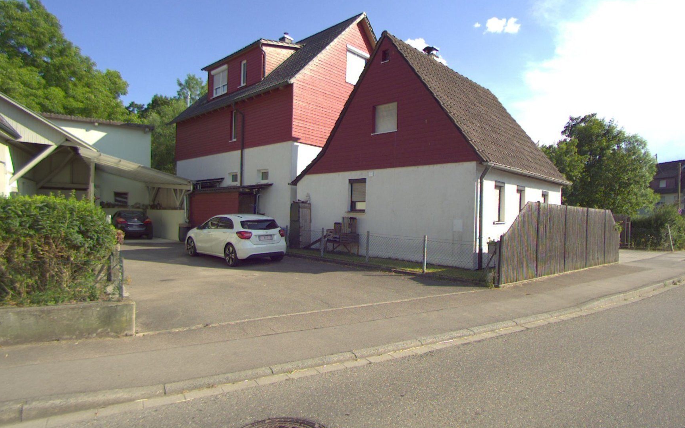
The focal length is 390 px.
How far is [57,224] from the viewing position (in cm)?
468

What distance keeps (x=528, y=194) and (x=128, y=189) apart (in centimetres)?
2053

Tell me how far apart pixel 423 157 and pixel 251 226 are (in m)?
5.39

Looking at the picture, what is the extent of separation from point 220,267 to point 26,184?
13.8m

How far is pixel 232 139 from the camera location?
18967 millimetres

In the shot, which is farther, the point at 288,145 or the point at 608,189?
the point at 608,189

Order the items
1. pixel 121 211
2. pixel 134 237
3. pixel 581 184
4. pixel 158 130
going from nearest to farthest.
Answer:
pixel 134 237
pixel 121 211
pixel 581 184
pixel 158 130

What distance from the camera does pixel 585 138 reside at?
38569mm

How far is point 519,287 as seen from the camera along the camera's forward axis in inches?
358

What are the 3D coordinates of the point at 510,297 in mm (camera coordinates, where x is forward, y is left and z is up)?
(8067, -3445, -1654)

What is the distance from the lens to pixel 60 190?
20.4m

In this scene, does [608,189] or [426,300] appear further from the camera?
[608,189]

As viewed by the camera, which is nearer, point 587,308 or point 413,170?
point 587,308

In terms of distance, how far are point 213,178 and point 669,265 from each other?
64.2 ft

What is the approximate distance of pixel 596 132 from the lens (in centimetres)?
3889

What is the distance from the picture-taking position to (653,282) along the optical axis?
1028 centimetres

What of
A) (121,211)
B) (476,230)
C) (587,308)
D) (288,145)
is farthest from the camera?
(121,211)

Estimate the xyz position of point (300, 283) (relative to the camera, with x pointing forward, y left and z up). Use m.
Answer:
(9.60, 1.05, -1.65)

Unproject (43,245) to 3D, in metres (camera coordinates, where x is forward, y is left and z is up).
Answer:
(4.34, 3.37, -0.34)

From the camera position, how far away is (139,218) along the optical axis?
19.3 meters

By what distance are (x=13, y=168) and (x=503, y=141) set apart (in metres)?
20.0

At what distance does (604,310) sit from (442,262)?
4053mm

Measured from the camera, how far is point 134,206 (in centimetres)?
2222
